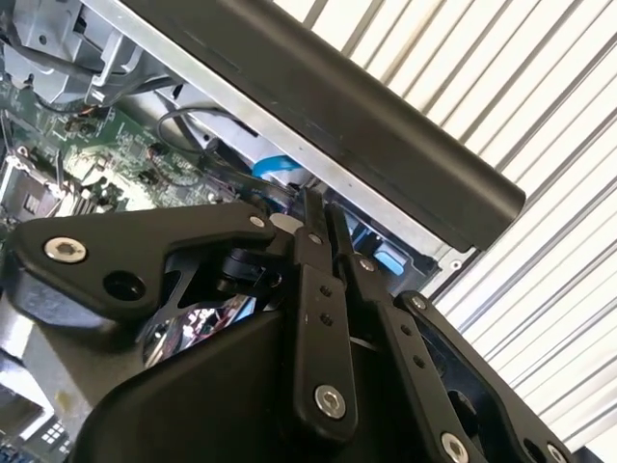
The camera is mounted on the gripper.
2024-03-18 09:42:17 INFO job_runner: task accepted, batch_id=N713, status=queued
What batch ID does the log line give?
The batch ID is N713.
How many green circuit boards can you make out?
I can make out one green circuit board.
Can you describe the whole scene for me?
A black robotic gripper reaches in from the bottom of the view toward an opened-up electronic device with a green circuit board, cables and metal parts inside. A long dark cover or bar runs diagonally along the device's edge. To the right is a bright surface of pale slats with darker grooves between them.
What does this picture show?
It shows a black gripper held over an opened electronic device that lies beside a bright, slatted surface.
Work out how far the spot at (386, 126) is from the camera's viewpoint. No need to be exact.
0.16 m
